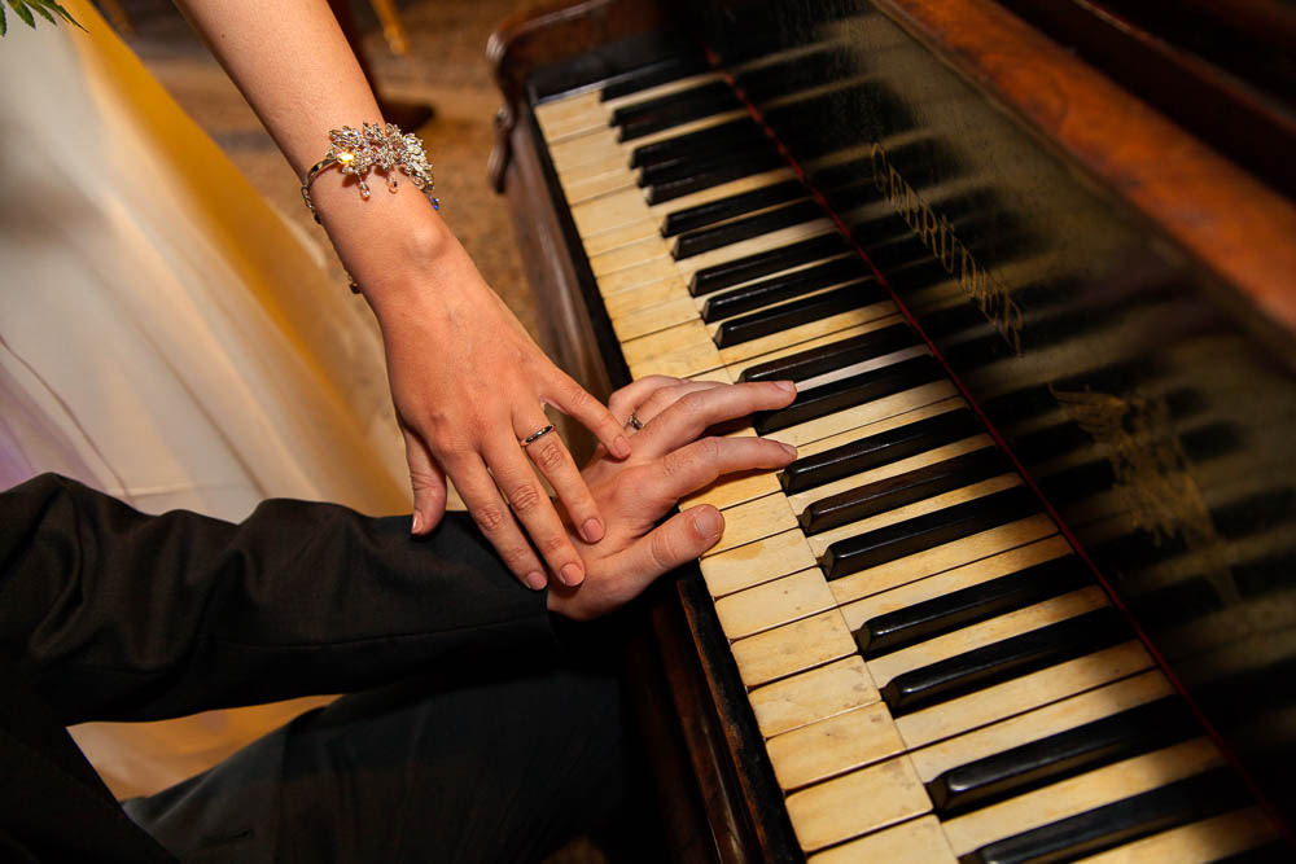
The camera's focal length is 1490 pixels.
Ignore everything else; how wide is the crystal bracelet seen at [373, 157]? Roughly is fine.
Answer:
Just about 0.05 m.
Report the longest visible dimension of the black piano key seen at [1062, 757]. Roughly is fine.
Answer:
My estimate is 0.09 m.
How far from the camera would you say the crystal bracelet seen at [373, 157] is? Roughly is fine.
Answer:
I'd say 0.65 m.
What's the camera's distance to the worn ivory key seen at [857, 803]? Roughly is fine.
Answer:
The depth is 0.51 m.
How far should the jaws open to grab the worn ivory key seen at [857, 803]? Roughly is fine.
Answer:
Best guess: 0.02 m.
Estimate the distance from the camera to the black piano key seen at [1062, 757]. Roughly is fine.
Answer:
0.50 m from the camera.
